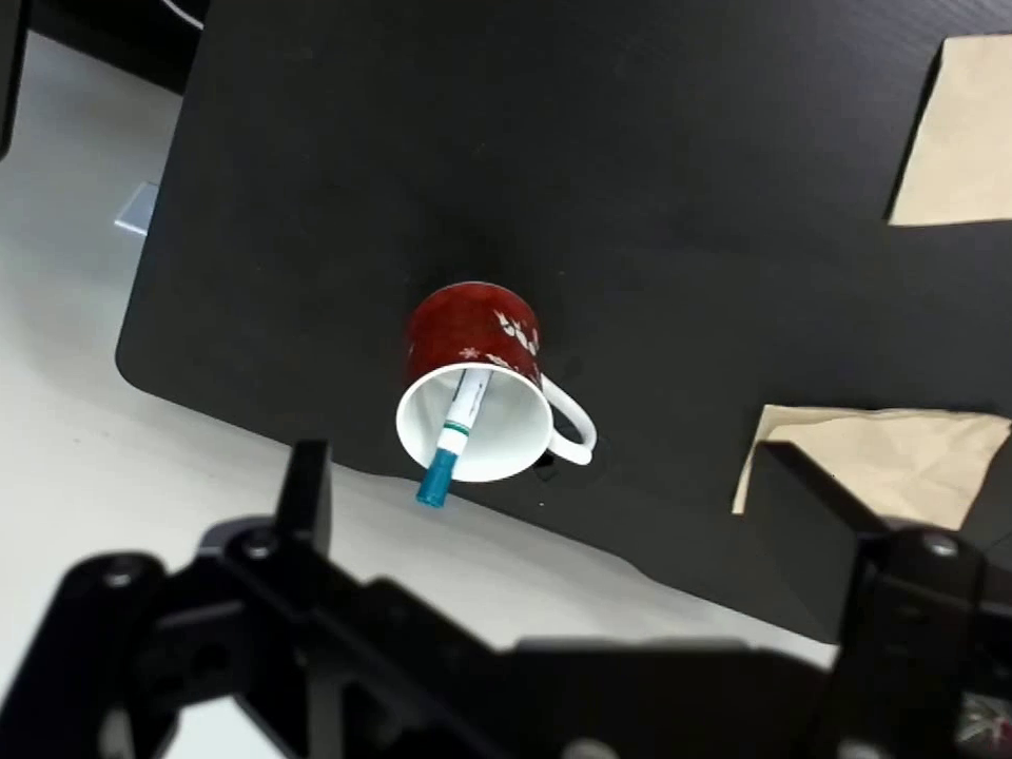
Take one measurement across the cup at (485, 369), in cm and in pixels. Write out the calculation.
True size ≈ 12.5 cm
Opposite edges: (470, 282), (504, 476)
Apparent size = √((504 - 470)² + (476 - 282)²) = 197 px
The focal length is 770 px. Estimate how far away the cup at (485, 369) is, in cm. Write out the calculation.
Depth = focal length × true size / apparent size = 770 × 12.5 / 197 = 48.9 cm
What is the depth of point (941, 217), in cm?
46.9
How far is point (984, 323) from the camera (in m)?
0.509
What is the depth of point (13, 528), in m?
0.597
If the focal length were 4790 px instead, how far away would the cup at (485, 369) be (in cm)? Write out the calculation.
Depth = focal length × true size / apparent size = 4790 × 12.5 / 197 = 303.9 cm
